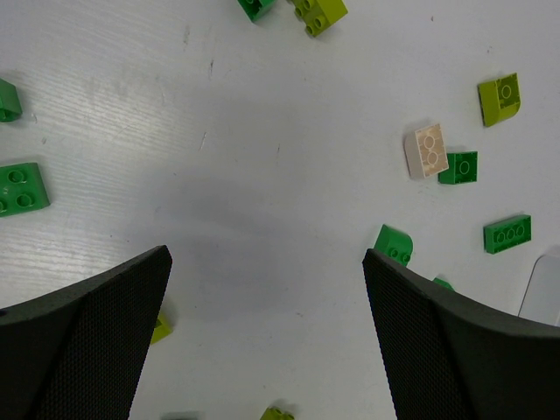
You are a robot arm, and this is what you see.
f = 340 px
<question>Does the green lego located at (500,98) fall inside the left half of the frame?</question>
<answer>No</answer>
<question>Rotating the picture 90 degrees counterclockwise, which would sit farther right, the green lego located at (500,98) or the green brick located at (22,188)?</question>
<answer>The green brick</answer>
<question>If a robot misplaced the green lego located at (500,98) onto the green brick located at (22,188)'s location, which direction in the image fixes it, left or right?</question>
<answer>Right</answer>
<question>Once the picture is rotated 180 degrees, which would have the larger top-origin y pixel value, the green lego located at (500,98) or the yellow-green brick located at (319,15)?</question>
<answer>The yellow-green brick</answer>
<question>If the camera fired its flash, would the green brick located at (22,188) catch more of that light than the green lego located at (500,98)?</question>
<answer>Yes</answer>
